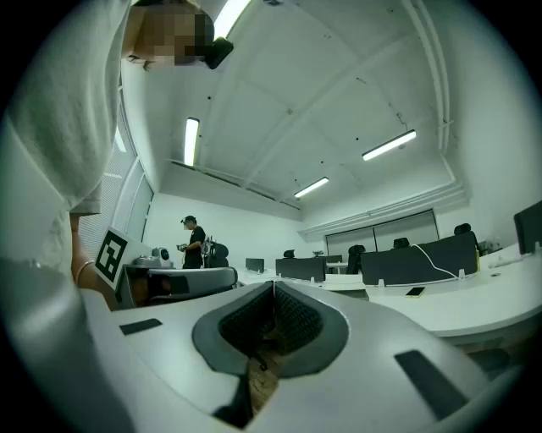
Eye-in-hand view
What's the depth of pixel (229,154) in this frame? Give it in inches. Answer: I'd say 122.9 in.
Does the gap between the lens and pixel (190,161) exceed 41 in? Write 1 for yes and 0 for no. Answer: 1
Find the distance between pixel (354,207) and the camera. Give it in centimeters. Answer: Looks like 362.1 cm.
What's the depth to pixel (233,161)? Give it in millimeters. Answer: 3377 mm from the camera.
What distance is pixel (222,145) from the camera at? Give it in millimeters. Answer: 2803 mm from the camera.
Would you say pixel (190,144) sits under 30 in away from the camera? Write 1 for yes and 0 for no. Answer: 0
